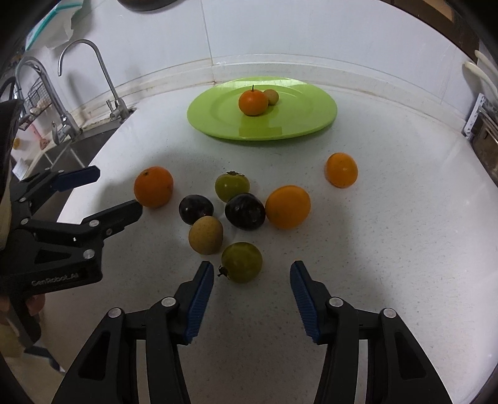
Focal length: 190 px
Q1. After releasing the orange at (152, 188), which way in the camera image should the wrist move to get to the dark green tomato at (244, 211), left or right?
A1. right

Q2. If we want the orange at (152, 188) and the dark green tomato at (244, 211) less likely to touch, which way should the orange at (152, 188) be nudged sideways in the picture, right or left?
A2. left

